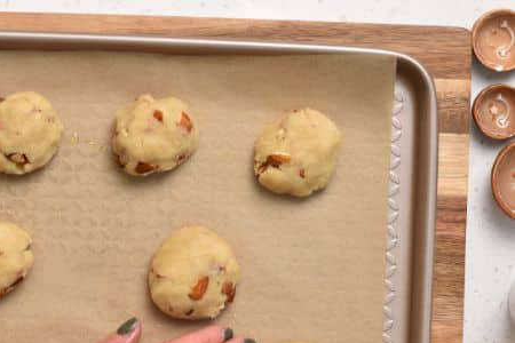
The estimated width of the cookie dough ball located at (193, 274) is 61 millimetres.
The distance between the lens and the cookie dough ball located at (193, 274) is 792 millimetres.
